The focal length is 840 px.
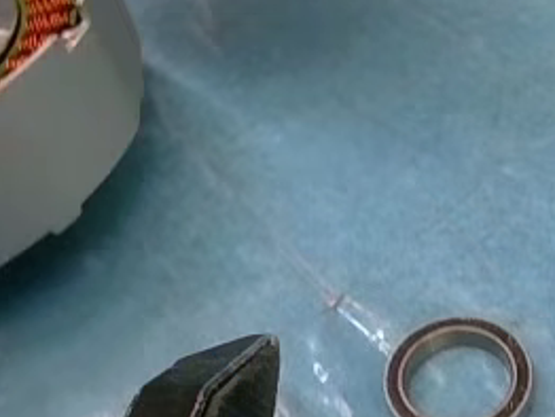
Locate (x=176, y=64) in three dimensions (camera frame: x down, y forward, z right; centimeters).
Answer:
(-3.0, 18.4, -2.0)

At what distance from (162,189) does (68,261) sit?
2.1 centimetres

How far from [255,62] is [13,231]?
69 mm

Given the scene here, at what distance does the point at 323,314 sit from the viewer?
12.8cm

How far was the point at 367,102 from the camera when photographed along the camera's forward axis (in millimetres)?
161

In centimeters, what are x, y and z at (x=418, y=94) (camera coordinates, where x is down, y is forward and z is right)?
(-2.2, 16.0, 2.7)

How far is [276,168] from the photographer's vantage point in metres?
0.15

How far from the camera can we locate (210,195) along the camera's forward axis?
5.98 inches

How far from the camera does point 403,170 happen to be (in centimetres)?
14.6

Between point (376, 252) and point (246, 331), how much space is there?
0.02 meters

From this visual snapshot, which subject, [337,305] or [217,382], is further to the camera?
[337,305]

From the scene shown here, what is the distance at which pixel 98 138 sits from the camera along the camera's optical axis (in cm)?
13.7

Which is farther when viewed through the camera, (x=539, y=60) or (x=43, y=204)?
(x=539, y=60)

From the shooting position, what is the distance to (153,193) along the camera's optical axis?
155 millimetres

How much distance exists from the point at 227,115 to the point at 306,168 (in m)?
0.02

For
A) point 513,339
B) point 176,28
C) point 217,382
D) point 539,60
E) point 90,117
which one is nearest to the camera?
point 217,382

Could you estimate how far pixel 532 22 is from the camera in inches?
6.68

